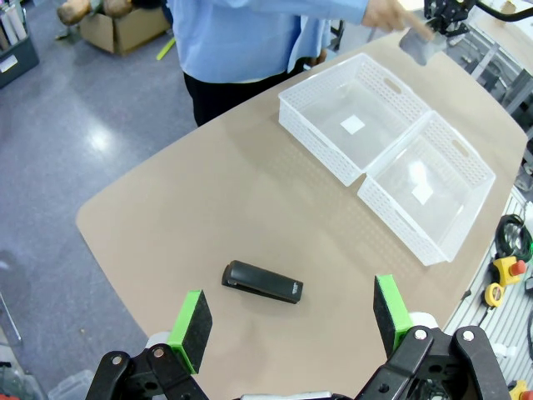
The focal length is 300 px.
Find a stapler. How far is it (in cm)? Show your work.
Position in the image: (262, 282)
Edge pixels: (224, 271), (301, 292)
Span in pixels = √((301 - 224)² + (292 - 271)²) = 80 px
True span ≈ 11.7 cm
Distance from the camera = focal length × true span / span in pixels = 300 × 11.7 / 80 = 43.9 cm
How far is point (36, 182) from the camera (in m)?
1.39
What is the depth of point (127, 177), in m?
0.50
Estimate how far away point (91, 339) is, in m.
1.11
